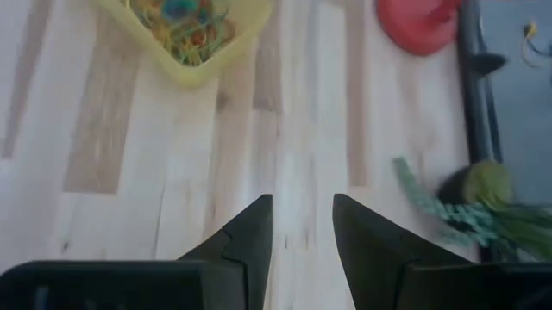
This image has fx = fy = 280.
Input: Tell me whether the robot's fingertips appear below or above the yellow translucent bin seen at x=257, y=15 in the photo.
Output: below
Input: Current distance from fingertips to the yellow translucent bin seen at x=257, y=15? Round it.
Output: 0.33 m
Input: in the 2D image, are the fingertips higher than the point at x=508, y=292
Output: yes
